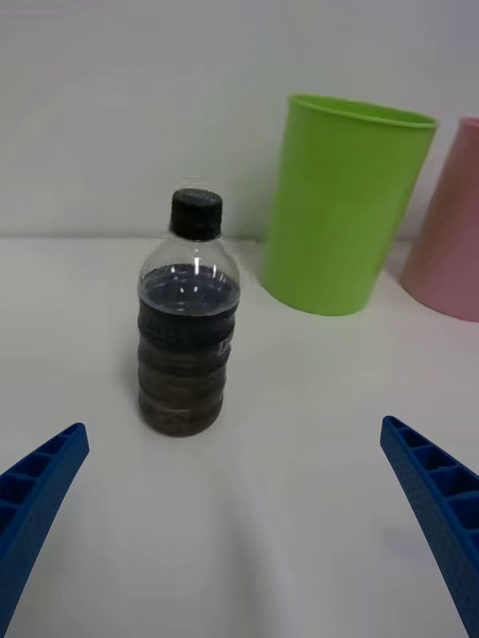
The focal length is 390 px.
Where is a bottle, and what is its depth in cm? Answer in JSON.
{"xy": [190, 328], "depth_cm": 24.4}
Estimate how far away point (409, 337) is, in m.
0.464
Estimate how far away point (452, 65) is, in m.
0.556
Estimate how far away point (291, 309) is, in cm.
48.8
